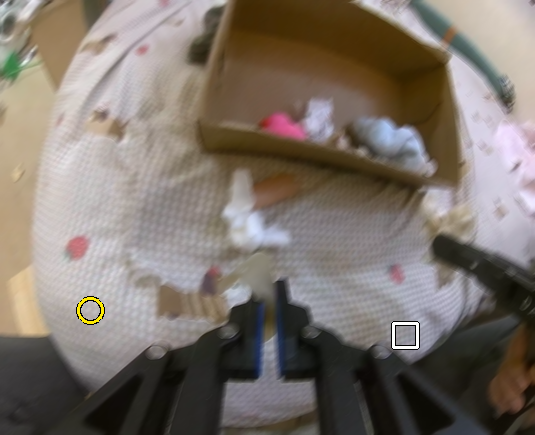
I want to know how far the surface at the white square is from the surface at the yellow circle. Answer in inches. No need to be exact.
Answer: My estimate is 12 inches.
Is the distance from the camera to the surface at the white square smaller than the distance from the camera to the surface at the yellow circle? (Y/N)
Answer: N
